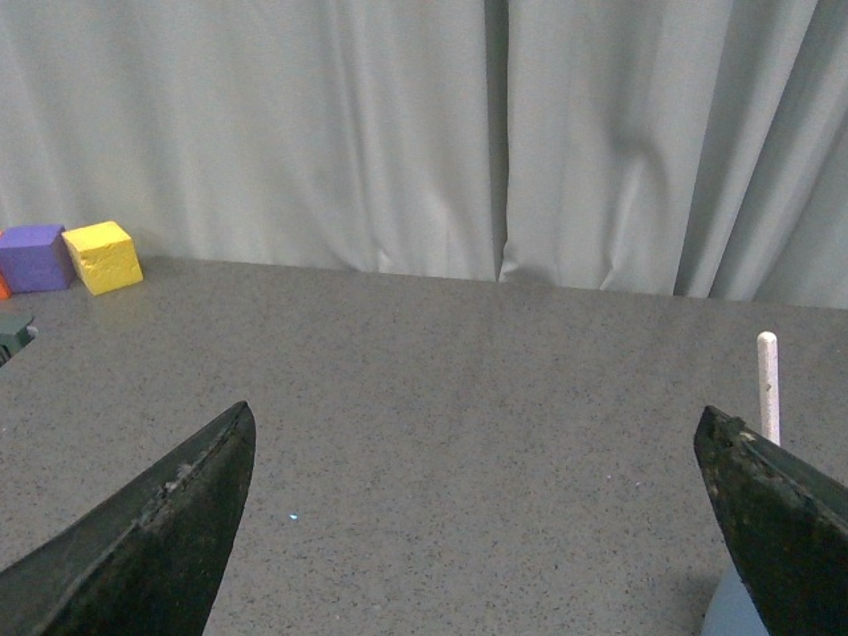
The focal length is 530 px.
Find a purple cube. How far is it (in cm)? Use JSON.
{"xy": [35, 256], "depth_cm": 59.4}
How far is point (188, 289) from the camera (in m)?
0.645
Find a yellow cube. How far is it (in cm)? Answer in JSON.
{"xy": [104, 256], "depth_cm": 60.4}
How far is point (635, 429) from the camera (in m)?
0.477
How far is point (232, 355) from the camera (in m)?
0.538
